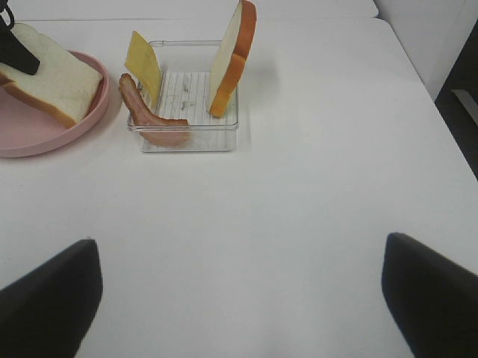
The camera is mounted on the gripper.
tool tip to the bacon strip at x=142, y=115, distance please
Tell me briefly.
Right now, the bacon strip at x=142, y=115 is 14.4 inches from the gripper tips.
